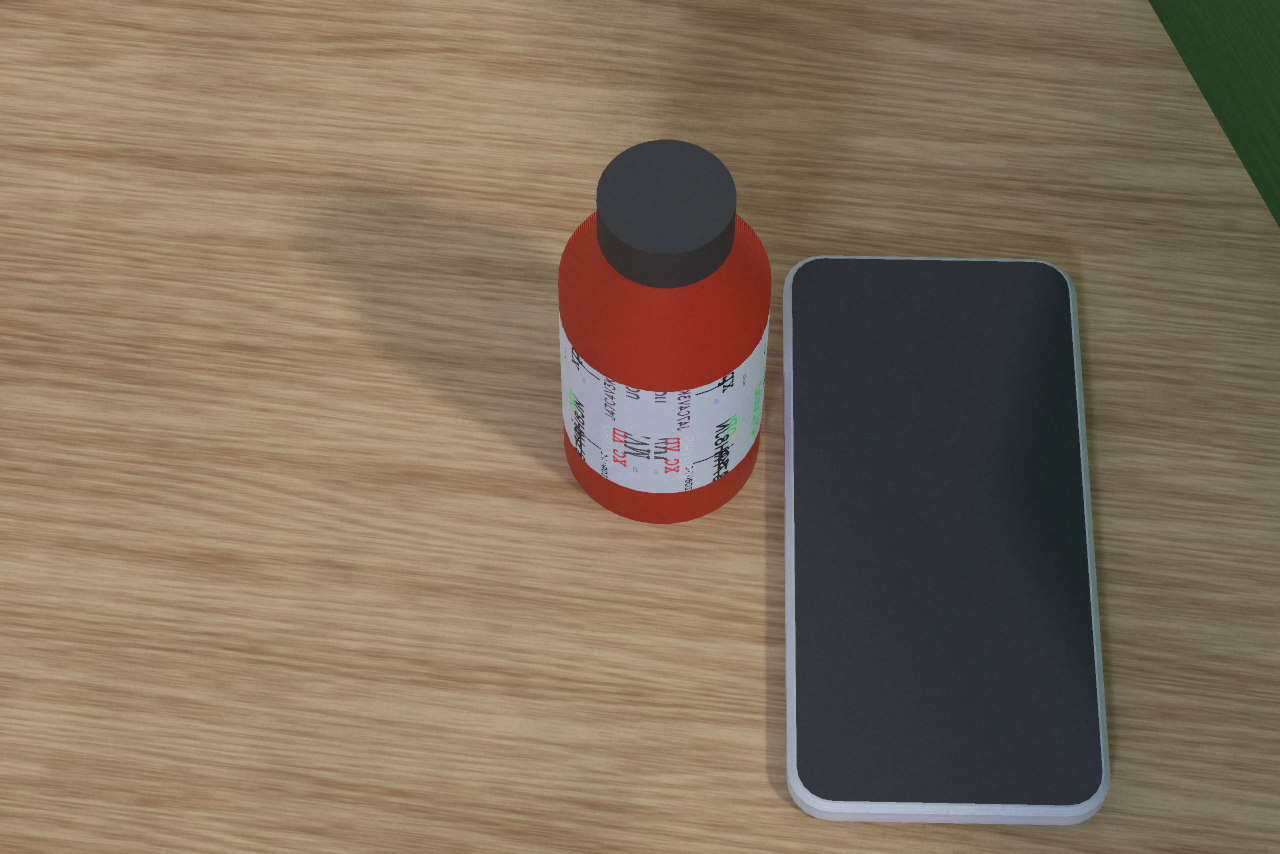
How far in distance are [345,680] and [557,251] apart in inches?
5.09

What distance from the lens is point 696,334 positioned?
24.60 inches

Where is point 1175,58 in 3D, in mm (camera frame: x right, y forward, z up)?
(142, 761, 97)

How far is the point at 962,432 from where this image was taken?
0.692 m

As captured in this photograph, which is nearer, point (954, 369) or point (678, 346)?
point (678, 346)

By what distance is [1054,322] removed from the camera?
0.708 metres

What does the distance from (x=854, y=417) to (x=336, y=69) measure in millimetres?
173

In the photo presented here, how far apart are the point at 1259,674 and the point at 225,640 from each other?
9.48 inches

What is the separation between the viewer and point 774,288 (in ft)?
2.372

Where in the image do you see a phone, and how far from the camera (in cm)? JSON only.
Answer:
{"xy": [939, 545], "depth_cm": 67.6}

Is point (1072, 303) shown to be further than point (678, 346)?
Yes

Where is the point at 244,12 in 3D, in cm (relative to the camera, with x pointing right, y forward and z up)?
(-10.6, 76.8, 11.1)

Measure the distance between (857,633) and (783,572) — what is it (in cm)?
2.7

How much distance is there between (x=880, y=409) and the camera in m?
0.695

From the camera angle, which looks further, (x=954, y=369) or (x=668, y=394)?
(x=954, y=369)

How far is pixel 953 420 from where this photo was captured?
694 mm

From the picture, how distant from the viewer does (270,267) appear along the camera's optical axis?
72.6 cm

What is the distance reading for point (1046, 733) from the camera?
2.136 feet
